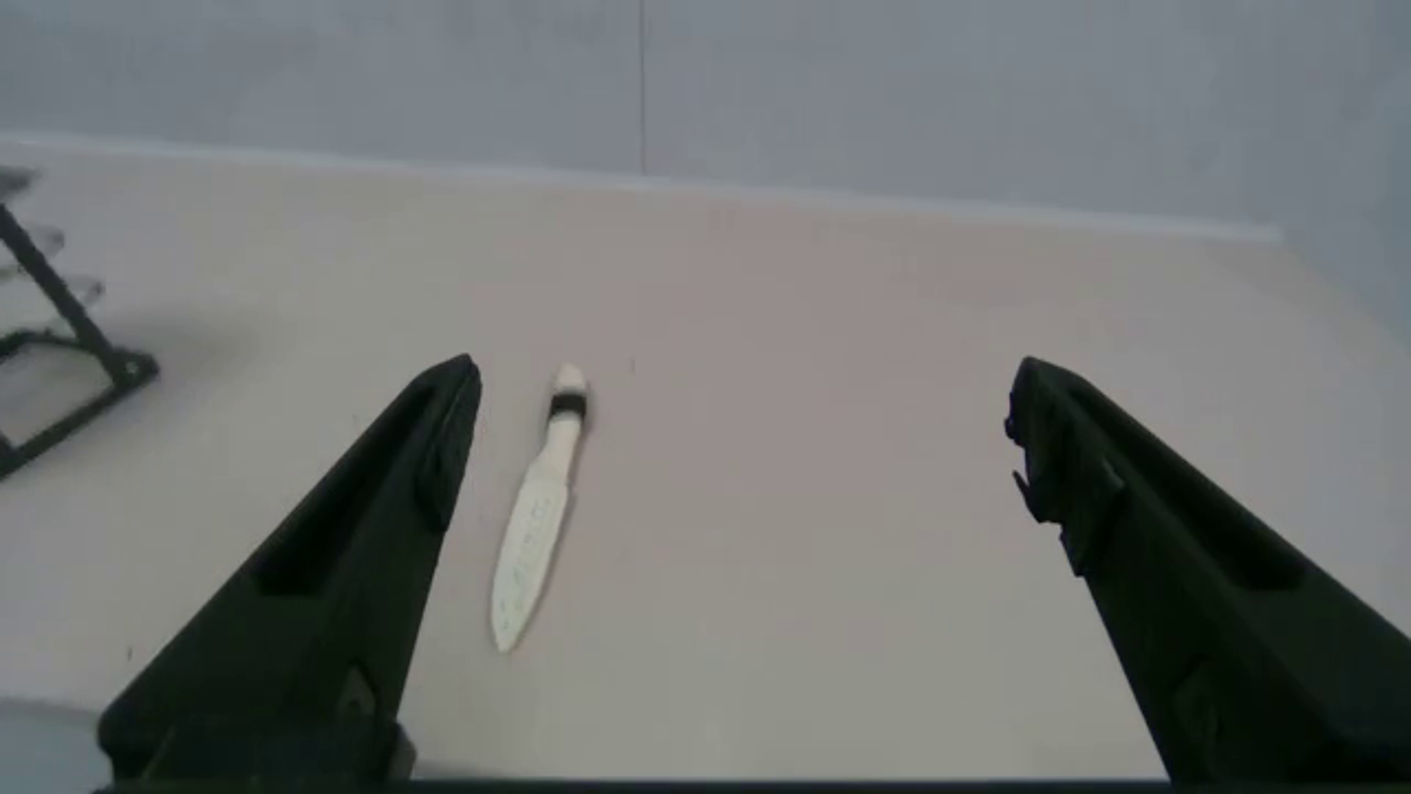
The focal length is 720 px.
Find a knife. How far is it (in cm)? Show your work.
Location: (541, 508)
Endpoints: (513, 501), (564, 516)
Size in pixels = sqrt((564 - 513)^2 + (516 - 501)^2) = 53 px
True size ≈ 2.8 cm
Depth = focal length * true size / size in pixels = 720 * 2.8 / 53 = 38.0 cm
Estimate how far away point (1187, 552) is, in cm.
7.9
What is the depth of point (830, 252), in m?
0.611
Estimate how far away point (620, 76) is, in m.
0.711
